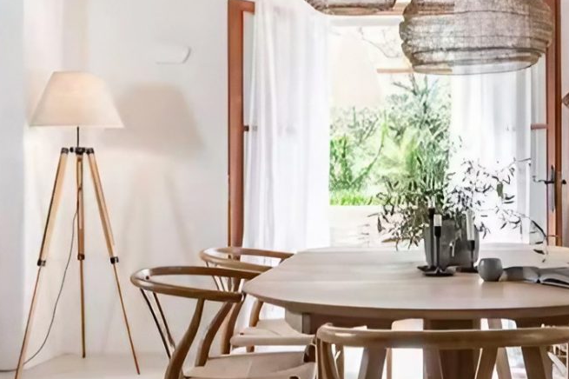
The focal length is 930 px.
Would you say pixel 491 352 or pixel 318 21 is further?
pixel 318 21

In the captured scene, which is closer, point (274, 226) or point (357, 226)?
point (274, 226)

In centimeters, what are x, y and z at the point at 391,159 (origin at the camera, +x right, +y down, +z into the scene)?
(106, -30, 914)

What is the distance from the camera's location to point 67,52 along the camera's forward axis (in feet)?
19.2

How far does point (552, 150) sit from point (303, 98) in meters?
1.50

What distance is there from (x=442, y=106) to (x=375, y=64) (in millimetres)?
735

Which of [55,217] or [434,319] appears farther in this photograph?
[55,217]

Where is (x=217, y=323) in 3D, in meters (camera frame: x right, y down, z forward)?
(-0.19, 0.40, 2.80)

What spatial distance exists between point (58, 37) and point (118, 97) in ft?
1.61

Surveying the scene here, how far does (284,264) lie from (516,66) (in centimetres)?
101

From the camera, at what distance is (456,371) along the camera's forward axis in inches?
100

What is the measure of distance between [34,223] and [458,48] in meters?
3.29

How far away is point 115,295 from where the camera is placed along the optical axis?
5855 millimetres

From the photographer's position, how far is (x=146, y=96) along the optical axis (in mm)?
5810

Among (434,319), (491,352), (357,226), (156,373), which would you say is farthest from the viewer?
(357,226)

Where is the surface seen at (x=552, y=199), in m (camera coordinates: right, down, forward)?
(1.54, 0.06, 5.17)

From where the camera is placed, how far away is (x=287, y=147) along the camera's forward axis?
553cm

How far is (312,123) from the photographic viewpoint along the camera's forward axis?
18.2 feet

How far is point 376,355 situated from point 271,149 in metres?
3.05

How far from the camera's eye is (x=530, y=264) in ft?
9.69

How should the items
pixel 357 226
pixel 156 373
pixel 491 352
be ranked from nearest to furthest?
pixel 491 352
pixel 156 373
pixel 357 226

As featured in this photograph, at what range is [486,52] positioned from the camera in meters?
2.87

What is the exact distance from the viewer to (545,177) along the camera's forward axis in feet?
17.2
